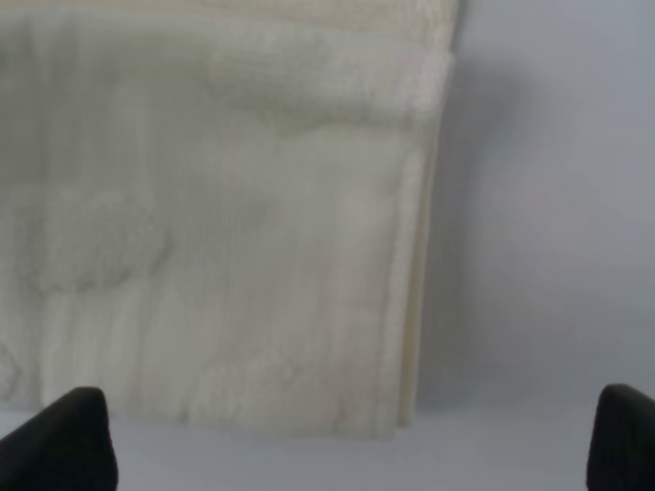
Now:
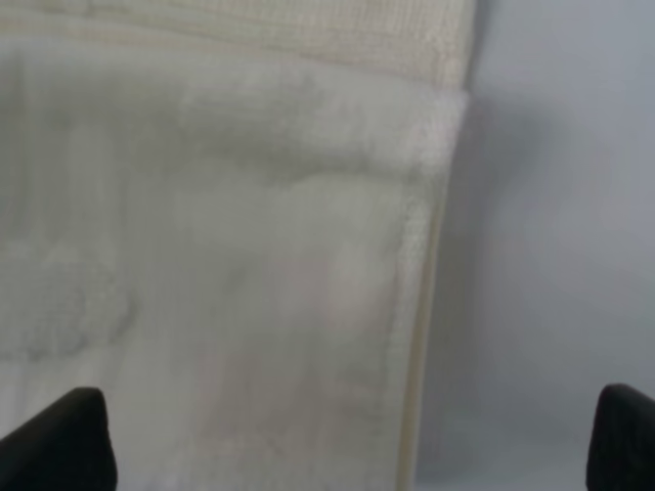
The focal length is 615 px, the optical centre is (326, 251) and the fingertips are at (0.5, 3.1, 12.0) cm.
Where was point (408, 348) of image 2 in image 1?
[408, 277]
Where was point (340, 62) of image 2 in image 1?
[344, 24]
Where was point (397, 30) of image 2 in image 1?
[392, 1]
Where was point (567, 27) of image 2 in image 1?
out of view
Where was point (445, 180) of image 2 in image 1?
[436, 130]
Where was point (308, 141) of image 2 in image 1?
[318, 93]
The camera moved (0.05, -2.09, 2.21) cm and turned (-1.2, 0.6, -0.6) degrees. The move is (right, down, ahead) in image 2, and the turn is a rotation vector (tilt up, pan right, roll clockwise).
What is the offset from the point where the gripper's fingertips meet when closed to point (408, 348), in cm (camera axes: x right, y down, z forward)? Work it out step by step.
Match in image 1: (408, 277)
Lens distortion: small
Without the rotation = (408, 277) rotated by (1.2, -0.6, 0.6) degrees = (401, 265)
Shift in y = 265 - 348 = -83 px
Pixels from centre = 265 - 251 = 14 px
Depth = (focal length * move down - pixels from centre * move ahead) / shift = (615 * (-2.09) - 14 * 2.21) / (-83) = (-1285.35 - 30.94) / (-83) = -1316.29 / (-83) = 15.9 cm
Right of the camera = (x - centre x) * depth / focal length = (408 - 326) * 15.9 / 615 = 2.1 cm
Down from the camera = (y - centre y) * depth / focal length = (348 - 251) * 15.9 / 615 = 2.5 cm
Offset = (right, down, depth) - fingertips = (2.1, 2.5, 15.9) - (0.5, 3.1, 12.0) = (1.6, -0.6, 3.9) cm
Between the fingers? no
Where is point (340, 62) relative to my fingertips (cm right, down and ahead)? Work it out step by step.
Match in image 1: (344, 24)
Lens distortion: small
Without the rotation = (344, 24) rotated by (1.2, -0.6, 0.6) degrees = (340, 9)
Shift in y = 9 - 62 = -53 px
Pixels from centre = 9 - 251 = -242 px
Depth = (focal length * move down - pixels from centre * move ahead) / shift = (615 * (-2.09) - (-242) * 2.21) / (-53) = (-1285.35 - (-534.82)) / (-53) = -750.53 / (-53) = 14.2 cm
Right of the camera = (x - centre x) * depth / focal length = (340 - 326) * 14.2 / 615 = 0.3 cm
Down from the camera = (y - centre y) * depth / focal length = (62 - 251) * 14.2 / 615 = -4.4 cm
Offset = (right, down, depth) - fingertips = (0.3, -4.4, 14.2) - (0.5, 3.1, 12.0) = (-0.2, -7.5, 2.2) cm
Between the fingers? no
